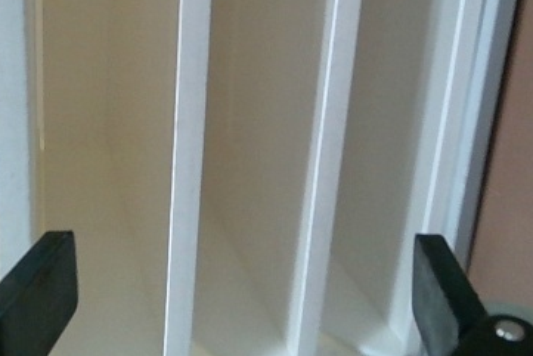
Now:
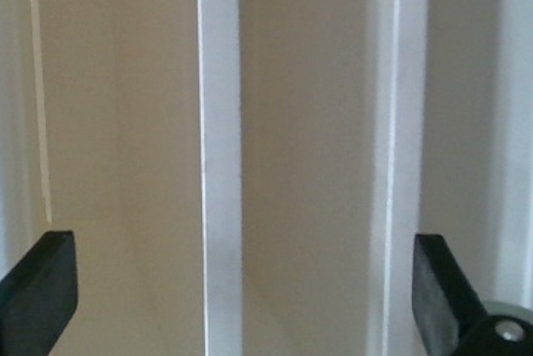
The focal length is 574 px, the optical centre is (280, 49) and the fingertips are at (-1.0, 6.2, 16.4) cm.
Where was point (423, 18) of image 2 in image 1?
[355, 22]
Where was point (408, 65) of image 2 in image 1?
[340, 57]
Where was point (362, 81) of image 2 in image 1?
[307, 64]
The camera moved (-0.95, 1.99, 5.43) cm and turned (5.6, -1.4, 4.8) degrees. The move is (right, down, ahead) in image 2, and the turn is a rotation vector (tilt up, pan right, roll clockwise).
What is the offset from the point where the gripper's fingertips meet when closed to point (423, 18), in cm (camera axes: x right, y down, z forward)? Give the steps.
In image 1: (355, 22)
Lens distortion: small
With the camera's turn undone = (355, 22) rotated by (-5.6, 1.4, -4.8) degrees = (369, 71)
Shift in x = 369 - 423 = -54 px
Pixels from centre = 369 - 280 = 89 px
Depth = (focal length * move right - pixels from centre * move ahead) / shift = (574 * (-0.95) - 89 * 5.43) / (-54) = (-545.3 - 483.27) / (-54) = -1028.57 / (-54) = 19.0 cm
Right of the camera = (x - centre x) * depth / focal length = (423 - 280) * 19.0 / 574 = 4.7 cm
Down from the camera = (y - centre y) * depth / focal length = (18 - 49) * 19.0 / 574 = -1.0 cm
From the fingertips = (right, down, depth) - fingertips = (4.7, -1.0, 19.0) - (-1.0, 6.2, 16.4) = (5.7, -7.2, 2.6) cm
Would the fingertips close on that exact spot? no
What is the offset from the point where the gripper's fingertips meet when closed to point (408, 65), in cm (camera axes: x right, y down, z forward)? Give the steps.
In image 1: (340, 57)
Lens distortion: small
With the camera's turn undone = (340, 57) rotated by (-5.6, 1.4, -4.8) degrees = (357, 108)
Shift in x = 357 - 408 = -51 px
Pixels from centre = 357 - 280 = 77 px
Depth = (focal length * move right - pixels from centre * move ahead) / shift = (574 * (-0.95) - 77 * 5.43) / (-51) = (-545.3 - 418.11) / (-51) = -963.41 / (-51) = 18.9 cm
Right of the camera = (x - centre x) * depth / focal length = (408 - 280) * 18.9 / 574 = 4.2 cm
Down from the camera = (y - centre y) * depth / focal length = (65 - 49) * 18.9 / 574 = 0.5 cm
From the fingertips = (right, down, depth) - fingertips = (4.2, 0.5, 18.9) - (-1.0, 6.2, 16.4) = (5.2, -5.7, 2.5) cm
Would the fingertips close on that exact spot? no
